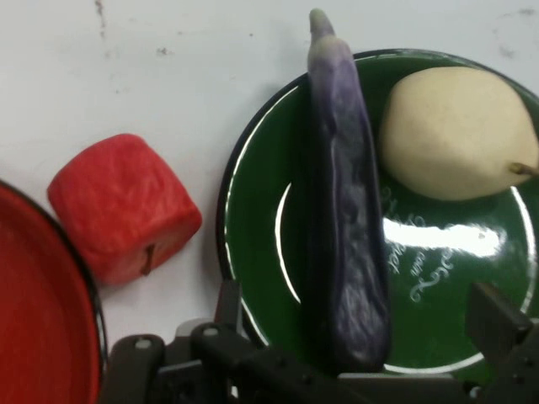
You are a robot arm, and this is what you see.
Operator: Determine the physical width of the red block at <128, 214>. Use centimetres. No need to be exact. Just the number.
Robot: 6
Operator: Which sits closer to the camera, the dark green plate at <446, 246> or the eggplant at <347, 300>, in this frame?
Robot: eggplant
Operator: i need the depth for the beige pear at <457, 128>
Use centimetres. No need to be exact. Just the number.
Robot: 27
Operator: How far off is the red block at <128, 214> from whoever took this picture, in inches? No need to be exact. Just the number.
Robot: 10
